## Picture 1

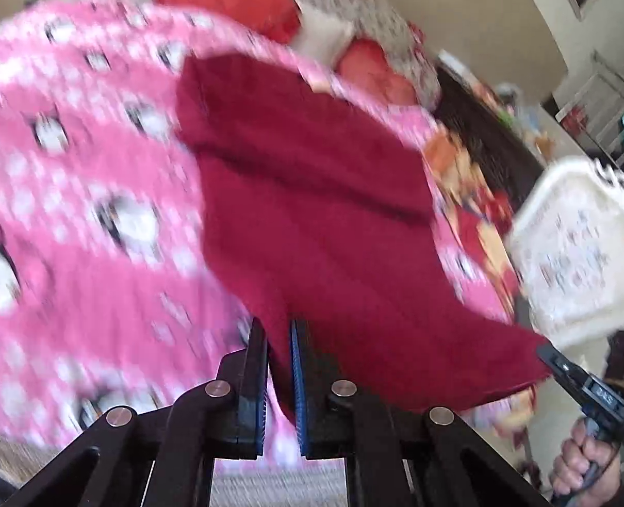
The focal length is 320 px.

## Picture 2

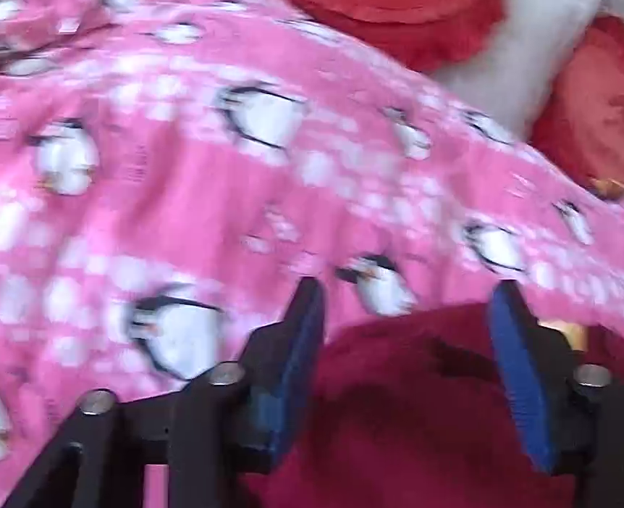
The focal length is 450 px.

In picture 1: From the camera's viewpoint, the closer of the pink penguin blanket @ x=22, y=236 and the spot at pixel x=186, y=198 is the pink penguin blanket @ x=22, y=236.
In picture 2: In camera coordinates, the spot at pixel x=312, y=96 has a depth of 272 millimetres.
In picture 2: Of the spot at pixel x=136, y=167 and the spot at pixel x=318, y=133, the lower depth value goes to the spot at pixel x=136, y=167.
